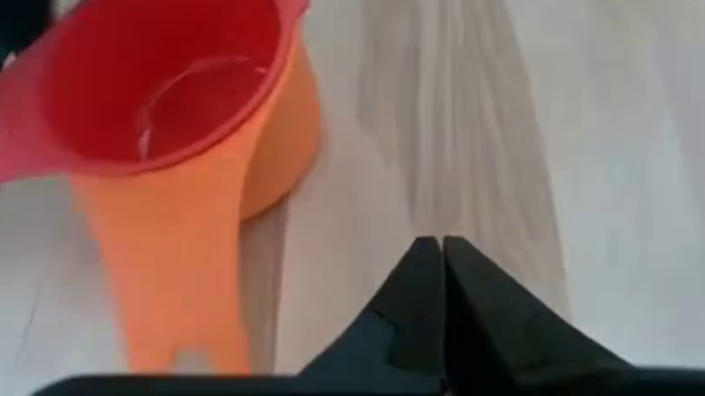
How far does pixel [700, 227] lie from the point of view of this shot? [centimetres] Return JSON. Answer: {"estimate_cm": 15.6}
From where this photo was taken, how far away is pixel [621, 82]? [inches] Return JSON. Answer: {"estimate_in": 7.1}
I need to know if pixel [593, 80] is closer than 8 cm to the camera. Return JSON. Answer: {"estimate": false}
